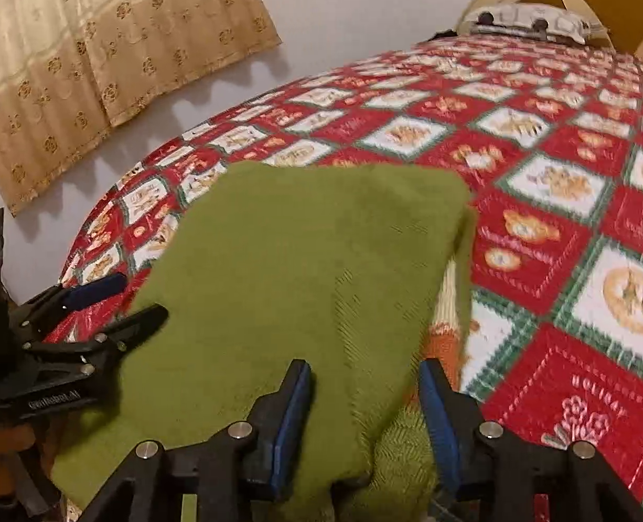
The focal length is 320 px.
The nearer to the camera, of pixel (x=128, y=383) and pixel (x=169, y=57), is pixel (x=128, y=383).
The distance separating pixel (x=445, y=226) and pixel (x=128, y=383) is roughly 182 mm.
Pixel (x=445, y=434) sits 70 mm from the camera.
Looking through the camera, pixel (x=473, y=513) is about 79 mm away.
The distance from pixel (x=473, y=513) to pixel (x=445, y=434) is 51 mm.
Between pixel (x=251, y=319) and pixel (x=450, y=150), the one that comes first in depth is pixel (x=251, y=319).
